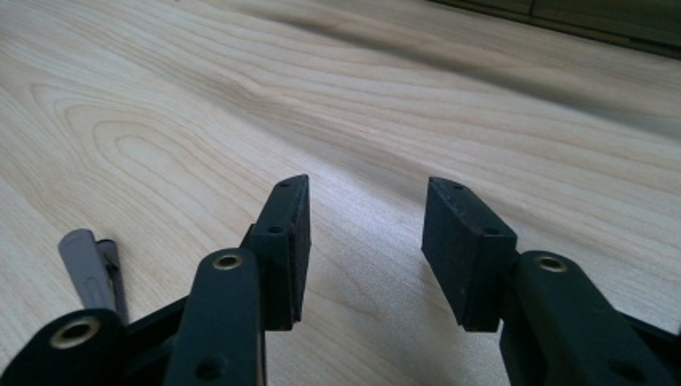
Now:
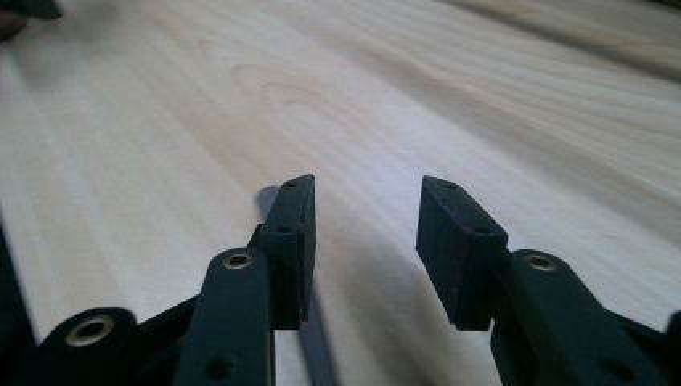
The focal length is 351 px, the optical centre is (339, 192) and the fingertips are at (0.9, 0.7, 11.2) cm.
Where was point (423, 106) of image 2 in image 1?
[245, 124]
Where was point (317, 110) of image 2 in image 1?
[146, 142]
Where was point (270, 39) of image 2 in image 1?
[106, 75]
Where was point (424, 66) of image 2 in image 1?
[250, 85]
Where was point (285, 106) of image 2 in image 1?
[115, 143]
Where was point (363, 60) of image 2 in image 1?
[195, 86]
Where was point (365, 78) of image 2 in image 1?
[195, 103]
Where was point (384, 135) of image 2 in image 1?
[208, 159]
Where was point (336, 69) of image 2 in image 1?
[168, 99]
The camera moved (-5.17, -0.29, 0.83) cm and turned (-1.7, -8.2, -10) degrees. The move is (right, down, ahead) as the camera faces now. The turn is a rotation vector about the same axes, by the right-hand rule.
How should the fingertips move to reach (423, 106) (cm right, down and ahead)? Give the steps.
Match in image 1: (245, 124)
Lens distortion: small
With the camera's turn undone = (245, 124) rotated by (1.7, 8.2, 10) degrees = (310, 104)
Disparity in x = 310 − 423 = -113 px
Pixels from centre = 310 − 339 = -29 px
Depth = (focal length × move right − pixels from centre × move ahead) ÷ disparity = (351 × (-5.17) − (-29) × 0.83) ÷ (-113) = (-1814.67 − (-24.07)) ÷ (-113) = -1790.6 ÷ (-113) = 15.8 cm
Right of the camera = (x − centre x) × depth ÷ focal length = (423 − 339) × 15.8 ÷ 351 = 3.8 cm
Down from the camera = (y − centre y) × depth ÷ focal length = (106 − 192) × 15.8 ÷ 351 = -3.9 cm
From the fingertips = (right, down, depth) − fingertips = (3.8, -3.9, 15.8) − (0.9, 0.7, 11.2) = (2.9, -4.6, 4.6) cm
Between the fingers? no
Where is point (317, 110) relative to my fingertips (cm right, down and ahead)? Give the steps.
Match in image 1: (146, 142)
Lens distortion: small
With the camera's turn undone = (146, 142) rotated by (1.7, 8.2, 10) degrees = (217, 108)
Disparity in x = 217 − 317 = -100 px
Pixels from centre = 217 − 339 = -122 px
Depth = (focal length × move right − pixels from centre × move ahead) ÷ disparity = (351 × (-5.17) − (-122) × 0.83) ÷ (-100) = (-1814.67 − (-101.26)) ÷ (-100) = -1713.41 ÷ (-100) = 17.1 cm
Right of the camera = (x − centre x) × depth ÷ focal length = (317 − 339) × 17.1 ÷ 351 = -1.1 cm
Down from the camera = (y − centre y) × depth ÷ focal length = (110 − 192) × 17.1 ÷ 351 = -4.0 cm
From the fingertips = (right, down, depth) − fingertips = (-1.1, -4.0, 17.1) − (0.9, 0.7, 11.2) = (-2.0, -4.7, 5.9) cm
Between the fingers? no
